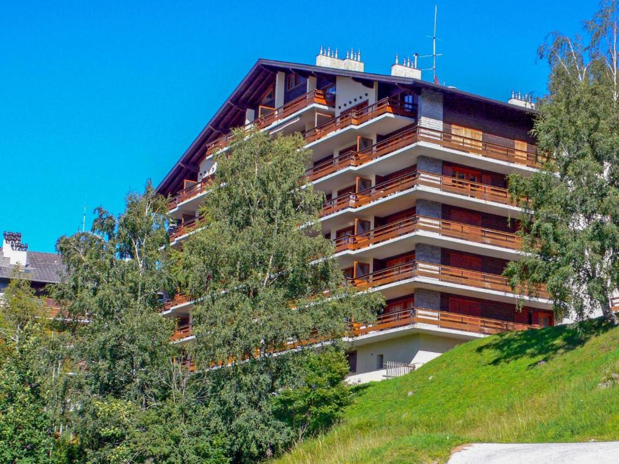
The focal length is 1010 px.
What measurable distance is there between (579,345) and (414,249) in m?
14.7

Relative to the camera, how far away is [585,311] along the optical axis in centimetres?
4425

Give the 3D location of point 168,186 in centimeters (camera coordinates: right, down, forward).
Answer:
(-1110, -359, 7969)

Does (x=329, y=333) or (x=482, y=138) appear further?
(x=482, y=138)

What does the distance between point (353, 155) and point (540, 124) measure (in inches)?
580

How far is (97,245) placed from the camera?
4978cm

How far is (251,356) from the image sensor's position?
4409cm

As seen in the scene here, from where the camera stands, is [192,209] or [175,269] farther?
[192,209]

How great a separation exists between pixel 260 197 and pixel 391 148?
11714mm

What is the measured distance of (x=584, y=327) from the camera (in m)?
43.1

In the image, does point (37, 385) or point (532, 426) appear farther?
point (37, 385)

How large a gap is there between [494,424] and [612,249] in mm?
12607

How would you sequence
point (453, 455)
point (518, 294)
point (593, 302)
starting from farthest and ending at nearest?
1. point (518, 294)
2. point (593, 302)
3. point (453, 455)

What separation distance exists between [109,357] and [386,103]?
21639mm

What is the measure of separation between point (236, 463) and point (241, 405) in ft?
8.17

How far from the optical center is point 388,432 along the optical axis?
38.1m

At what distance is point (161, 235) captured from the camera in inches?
1991

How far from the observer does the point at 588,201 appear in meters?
43.5

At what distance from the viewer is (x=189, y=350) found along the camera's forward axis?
146 ft

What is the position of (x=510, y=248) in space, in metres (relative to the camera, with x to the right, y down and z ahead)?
(11.15, 0.89, 56.22)

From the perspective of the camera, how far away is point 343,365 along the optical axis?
145ft

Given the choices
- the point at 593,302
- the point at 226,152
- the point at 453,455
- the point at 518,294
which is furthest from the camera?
the point at 226,152

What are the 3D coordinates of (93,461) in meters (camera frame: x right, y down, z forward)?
(-9.45, 10.03, 44.31)
